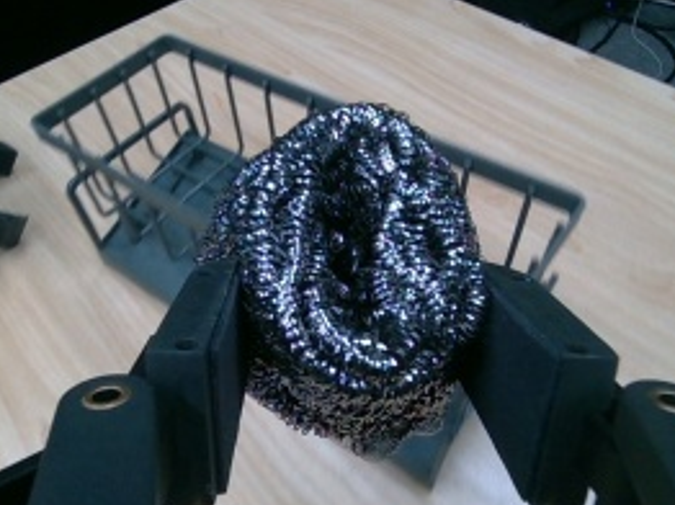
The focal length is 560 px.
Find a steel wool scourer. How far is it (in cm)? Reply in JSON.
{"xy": [351, 279], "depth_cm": 9.8}
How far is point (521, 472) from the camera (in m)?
0.081
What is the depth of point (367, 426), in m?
0.093
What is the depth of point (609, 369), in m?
0.072
